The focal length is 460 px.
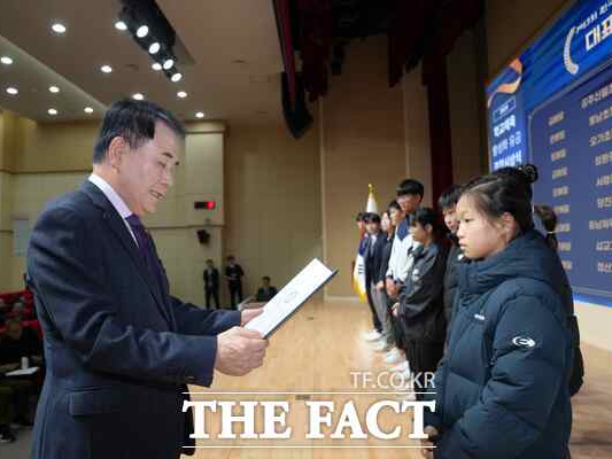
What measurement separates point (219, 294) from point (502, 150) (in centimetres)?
745

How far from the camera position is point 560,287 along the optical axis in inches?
42.6

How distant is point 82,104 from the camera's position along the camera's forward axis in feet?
34.1

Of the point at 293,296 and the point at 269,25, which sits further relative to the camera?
the point at 269,25

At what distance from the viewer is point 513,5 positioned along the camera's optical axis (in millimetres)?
5247

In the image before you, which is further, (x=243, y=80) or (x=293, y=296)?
(x=243, y=80)

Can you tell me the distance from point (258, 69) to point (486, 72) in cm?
372

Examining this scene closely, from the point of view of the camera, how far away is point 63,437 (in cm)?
85

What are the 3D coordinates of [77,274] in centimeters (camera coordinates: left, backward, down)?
(43, -86, 8)

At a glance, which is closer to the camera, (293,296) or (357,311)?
(293,296)

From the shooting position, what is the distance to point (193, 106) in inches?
385

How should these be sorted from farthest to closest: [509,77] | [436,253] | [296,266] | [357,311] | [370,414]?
[296,266] → [357,311] → [509,77] → [436,253] → [370,414]

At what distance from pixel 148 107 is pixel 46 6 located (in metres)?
5.77

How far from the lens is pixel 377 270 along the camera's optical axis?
4.83 metres

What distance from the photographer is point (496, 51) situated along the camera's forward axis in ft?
18.9

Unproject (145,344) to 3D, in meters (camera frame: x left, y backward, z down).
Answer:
(0.30, -0.86, 0.21)

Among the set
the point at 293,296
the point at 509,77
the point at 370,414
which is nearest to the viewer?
the point at 293,296

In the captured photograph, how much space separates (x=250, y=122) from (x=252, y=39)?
4939mm

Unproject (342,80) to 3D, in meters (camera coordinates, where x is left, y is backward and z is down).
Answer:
(-0.77, -9.54, -3.09)

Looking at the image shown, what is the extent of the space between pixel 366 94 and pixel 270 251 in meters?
4.36

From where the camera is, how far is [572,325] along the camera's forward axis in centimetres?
135

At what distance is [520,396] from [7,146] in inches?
517

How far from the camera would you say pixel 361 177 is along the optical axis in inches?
368
